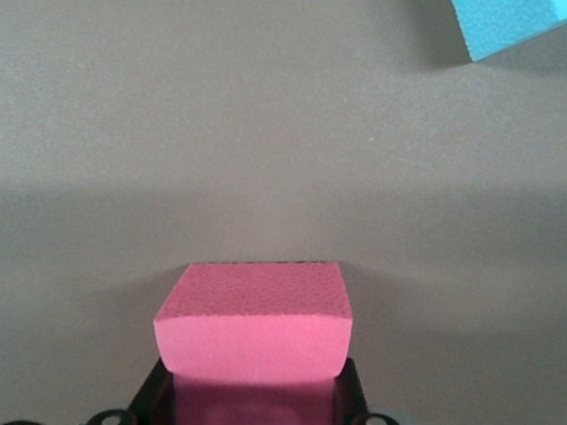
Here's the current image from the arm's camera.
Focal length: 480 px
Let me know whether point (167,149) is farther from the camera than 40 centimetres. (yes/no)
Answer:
No.
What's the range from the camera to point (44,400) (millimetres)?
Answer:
196 millimetres.
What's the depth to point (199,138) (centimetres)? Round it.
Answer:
Estimated at 19 centimetres.
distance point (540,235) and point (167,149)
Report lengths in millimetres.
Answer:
Close to 157 millimetres.
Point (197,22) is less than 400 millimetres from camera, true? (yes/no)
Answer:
Yes.
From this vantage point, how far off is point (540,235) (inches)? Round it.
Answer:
I'd estimate 8 inches.
